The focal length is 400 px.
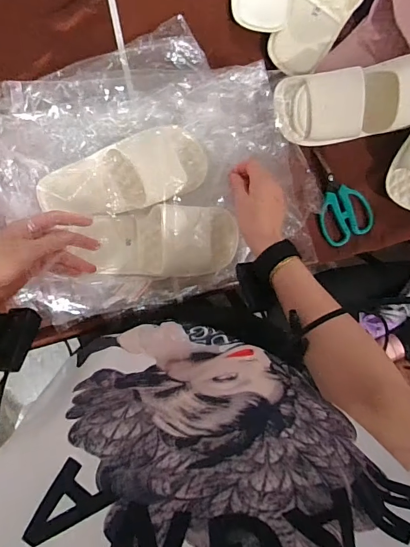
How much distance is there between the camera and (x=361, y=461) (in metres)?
0.274

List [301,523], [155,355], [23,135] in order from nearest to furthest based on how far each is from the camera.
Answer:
1. [301,523]
2. [155,355]
3. [23,135]

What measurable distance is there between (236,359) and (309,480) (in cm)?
12.3

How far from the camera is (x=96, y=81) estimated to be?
52.8 centimetres

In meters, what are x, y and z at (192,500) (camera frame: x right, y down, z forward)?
(-0.007, 0.133, 0.231)

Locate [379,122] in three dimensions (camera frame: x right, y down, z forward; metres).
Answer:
(0.250, -0.216, 0.566)

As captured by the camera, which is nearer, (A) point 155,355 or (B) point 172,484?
(B) point 172,484

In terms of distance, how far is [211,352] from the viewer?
40.1 centimetres

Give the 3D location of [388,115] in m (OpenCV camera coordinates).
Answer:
(0.257, -0.221, 0.553)

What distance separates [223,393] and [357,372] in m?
0.176

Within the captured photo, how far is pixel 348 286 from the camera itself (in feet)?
3.587

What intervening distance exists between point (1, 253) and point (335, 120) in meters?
0.469

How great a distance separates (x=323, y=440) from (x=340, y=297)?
885mm

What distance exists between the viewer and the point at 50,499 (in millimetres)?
218

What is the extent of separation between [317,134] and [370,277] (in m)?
0.590

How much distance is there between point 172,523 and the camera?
8.57 inches

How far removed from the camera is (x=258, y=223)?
492 millimetres

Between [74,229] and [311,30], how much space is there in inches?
17.81

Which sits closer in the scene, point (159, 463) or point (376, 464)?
point (159, 463)

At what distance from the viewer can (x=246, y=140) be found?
0.554 m

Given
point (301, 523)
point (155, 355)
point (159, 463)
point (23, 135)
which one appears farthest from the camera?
point (23, 135)

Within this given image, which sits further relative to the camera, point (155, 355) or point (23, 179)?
point (23, 179)

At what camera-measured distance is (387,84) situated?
541 mm
